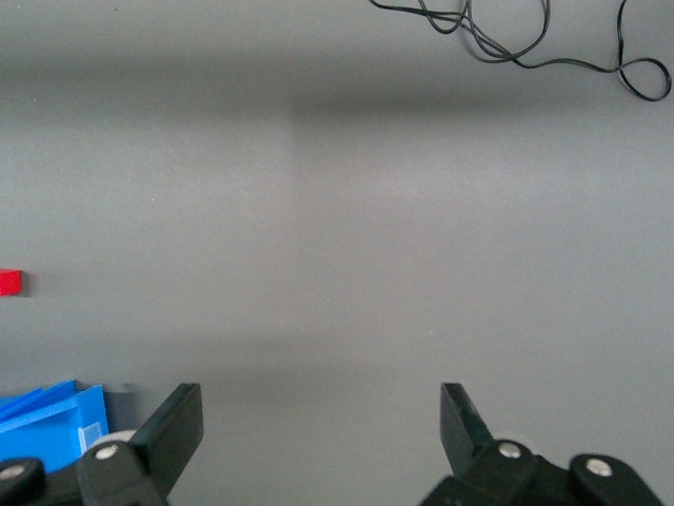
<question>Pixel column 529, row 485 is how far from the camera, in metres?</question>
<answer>That's 0.093 m.</answer>
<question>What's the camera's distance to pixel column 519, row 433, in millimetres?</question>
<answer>Around 601 mm.</answer>
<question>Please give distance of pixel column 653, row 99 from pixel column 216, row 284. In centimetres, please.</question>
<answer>Around 67.0 cm.</answer>
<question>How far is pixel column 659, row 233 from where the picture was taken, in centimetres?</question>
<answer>Somewhere near 56.9 cm.</answer>
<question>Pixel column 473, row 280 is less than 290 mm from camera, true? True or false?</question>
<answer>false</answer>
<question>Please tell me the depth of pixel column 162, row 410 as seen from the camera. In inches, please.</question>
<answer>5.0 in.</answer>
